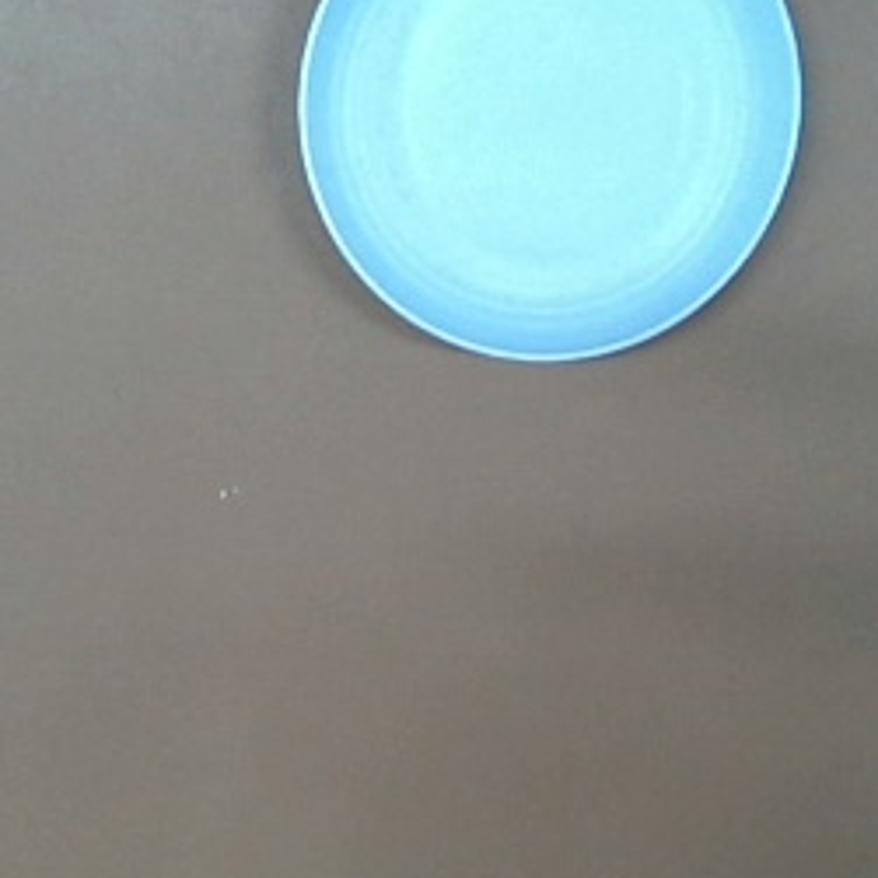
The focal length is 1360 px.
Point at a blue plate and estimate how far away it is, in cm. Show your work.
Position in the image: (547, 113)
Edges: (302, 101), (799, 101)
Size in pixels = 799 - 302 = 497 px
True size ~ 19.7 cm
Depth = focal length * true size / size in pixels = 1360 * 19.7 / 497 = 53.9 cm
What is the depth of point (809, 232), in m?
0.571
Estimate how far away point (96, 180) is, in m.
0.567
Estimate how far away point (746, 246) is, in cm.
54.9
